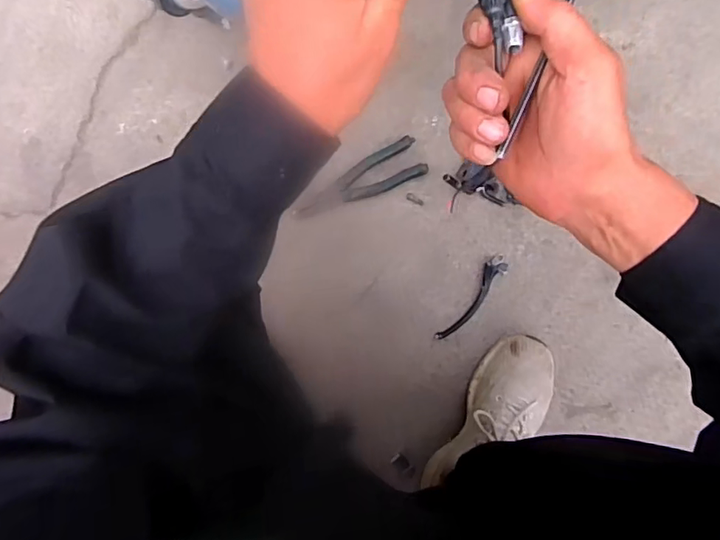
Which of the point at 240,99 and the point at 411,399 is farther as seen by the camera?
the point at 411,399

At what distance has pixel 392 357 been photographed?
29.55 inches

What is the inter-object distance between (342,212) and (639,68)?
427 mm

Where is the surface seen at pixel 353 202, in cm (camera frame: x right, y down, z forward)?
(-0.9, -9.4, 72.7)

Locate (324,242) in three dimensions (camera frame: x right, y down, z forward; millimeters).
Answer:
(-50, -39, 745)

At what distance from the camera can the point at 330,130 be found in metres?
0.286

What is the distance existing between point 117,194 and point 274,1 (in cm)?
15.1

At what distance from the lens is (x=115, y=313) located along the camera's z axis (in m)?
0.287

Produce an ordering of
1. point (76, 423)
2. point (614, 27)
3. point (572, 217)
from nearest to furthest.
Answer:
point (76, 423)
point (572, 217)
point (614, 27)

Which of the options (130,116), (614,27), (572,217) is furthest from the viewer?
(130,116)

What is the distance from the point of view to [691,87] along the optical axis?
2.179ft

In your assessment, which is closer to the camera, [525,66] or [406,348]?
[525,66]

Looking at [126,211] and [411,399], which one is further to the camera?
[411,399]

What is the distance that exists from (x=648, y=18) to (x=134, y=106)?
69.4 centimetres

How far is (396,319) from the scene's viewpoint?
74.8 cm

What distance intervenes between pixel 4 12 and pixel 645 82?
881 millimetres

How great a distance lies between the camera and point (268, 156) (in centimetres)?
28.4

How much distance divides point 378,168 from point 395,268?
0.141 m

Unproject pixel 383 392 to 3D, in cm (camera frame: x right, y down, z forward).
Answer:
(3.3, 17.6, 75.3)

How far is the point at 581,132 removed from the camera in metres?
0.264

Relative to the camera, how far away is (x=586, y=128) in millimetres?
262

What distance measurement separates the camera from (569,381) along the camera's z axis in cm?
71.4

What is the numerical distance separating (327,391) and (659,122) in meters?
0.574
